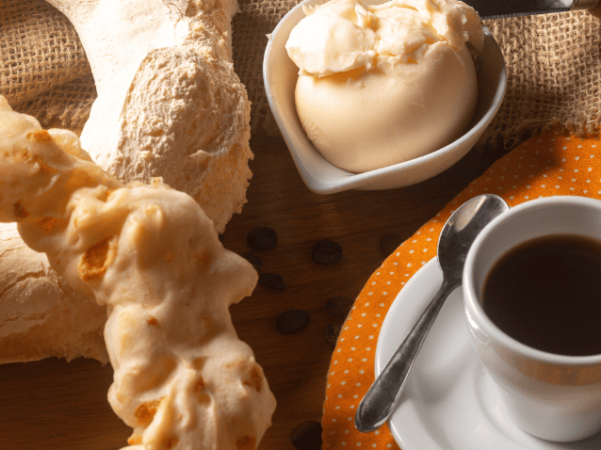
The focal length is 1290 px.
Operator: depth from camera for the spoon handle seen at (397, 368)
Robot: 458mm
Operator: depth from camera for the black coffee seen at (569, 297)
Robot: 430mm
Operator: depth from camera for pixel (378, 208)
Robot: 545mm
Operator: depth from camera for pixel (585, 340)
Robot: 421mm
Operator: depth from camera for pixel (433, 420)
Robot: 455mm
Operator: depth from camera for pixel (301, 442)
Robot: 478mm
